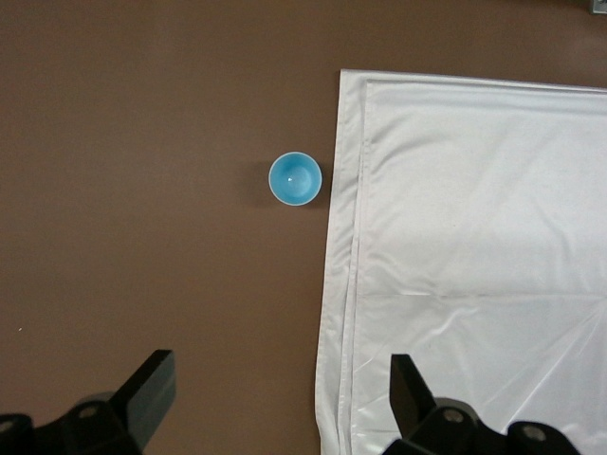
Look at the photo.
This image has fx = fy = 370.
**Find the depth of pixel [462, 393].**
647 mm

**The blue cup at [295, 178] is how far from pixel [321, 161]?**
53 mm

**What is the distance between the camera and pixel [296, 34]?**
594 mm

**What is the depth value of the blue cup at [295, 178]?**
608 mm

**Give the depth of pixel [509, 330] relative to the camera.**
640 mm

